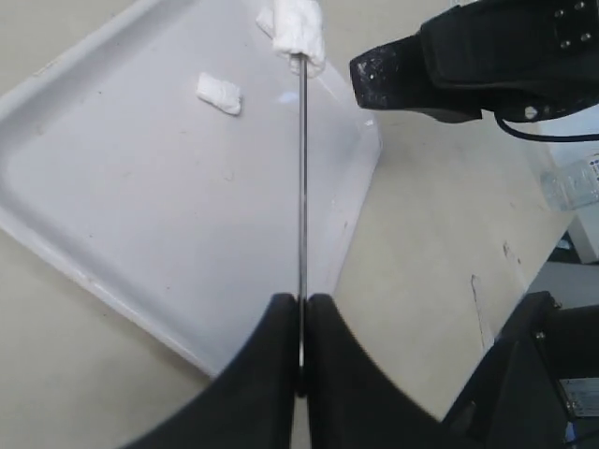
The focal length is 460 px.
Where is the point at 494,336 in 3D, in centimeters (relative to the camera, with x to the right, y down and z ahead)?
(18.8, 12.7, 44.5)

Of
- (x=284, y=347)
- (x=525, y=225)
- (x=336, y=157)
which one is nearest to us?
(x=284, y=347)

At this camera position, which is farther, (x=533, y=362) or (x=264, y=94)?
(x=533, y=362)

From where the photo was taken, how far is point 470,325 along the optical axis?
16.50 inches

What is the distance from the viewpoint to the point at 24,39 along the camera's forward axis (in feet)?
0.718

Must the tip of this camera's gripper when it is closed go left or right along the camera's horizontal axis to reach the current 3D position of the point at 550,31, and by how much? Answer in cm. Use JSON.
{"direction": "right", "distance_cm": 9.2}

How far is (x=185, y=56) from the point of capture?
28.9 cm

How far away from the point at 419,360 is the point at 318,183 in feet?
0.504

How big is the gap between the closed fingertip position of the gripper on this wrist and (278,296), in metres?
0.013

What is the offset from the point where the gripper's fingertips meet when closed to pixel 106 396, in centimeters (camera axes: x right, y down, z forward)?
(-8.1, 4.8, 7.2)

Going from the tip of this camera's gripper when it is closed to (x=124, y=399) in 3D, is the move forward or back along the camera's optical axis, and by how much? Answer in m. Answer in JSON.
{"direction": "forward", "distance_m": 0.076}

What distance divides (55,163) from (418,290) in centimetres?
28.5

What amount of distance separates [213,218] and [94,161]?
6.9 centimetres

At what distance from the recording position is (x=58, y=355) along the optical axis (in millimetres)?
185

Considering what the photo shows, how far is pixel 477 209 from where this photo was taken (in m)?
0.521

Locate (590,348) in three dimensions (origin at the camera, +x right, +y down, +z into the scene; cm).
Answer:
(26.1, 13.0, 41.7)

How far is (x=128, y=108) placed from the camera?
24.7cm

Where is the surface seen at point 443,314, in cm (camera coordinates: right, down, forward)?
(12.3, 9.5, 39.4)

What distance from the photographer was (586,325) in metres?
0.426

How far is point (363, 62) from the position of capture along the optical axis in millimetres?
222

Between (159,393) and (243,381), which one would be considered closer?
(243,381)

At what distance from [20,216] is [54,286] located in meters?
0.032

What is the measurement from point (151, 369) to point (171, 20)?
8.17 inches

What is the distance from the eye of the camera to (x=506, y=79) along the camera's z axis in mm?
181

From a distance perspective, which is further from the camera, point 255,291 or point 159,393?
point 255,291

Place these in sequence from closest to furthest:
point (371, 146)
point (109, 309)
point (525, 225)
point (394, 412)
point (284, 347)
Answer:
point (394, 412), point (284, 347), point (109, 309), point (371, 146), point (525, 225)

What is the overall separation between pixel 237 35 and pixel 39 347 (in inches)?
9.37
